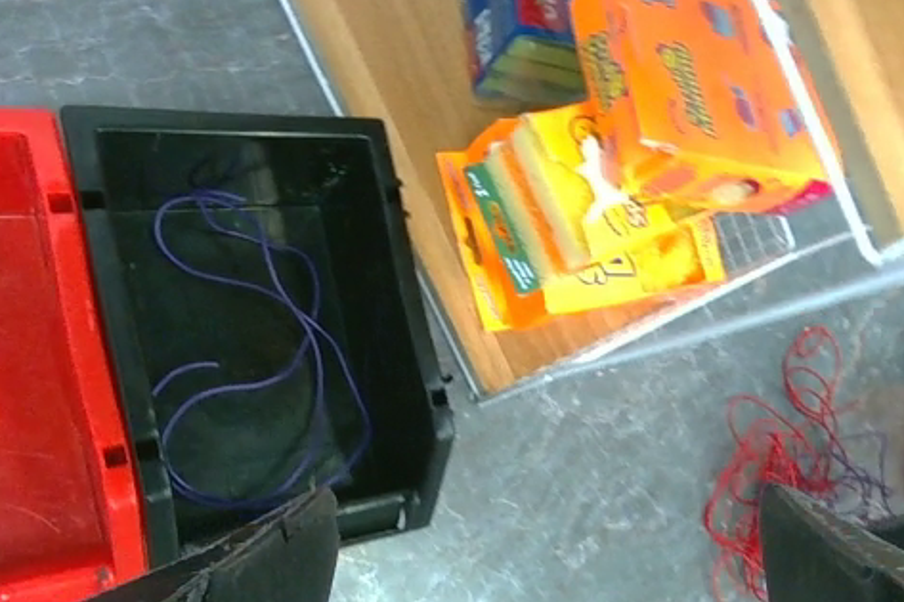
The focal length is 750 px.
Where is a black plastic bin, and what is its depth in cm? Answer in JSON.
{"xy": [308, 178], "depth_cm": 34.2}
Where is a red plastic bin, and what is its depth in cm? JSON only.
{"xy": [37, 497], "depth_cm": 29.7}
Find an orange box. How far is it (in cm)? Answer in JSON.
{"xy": [700, 121], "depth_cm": 32.3}
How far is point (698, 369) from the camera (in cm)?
50.5
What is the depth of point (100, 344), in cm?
25.3
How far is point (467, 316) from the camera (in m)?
0.402
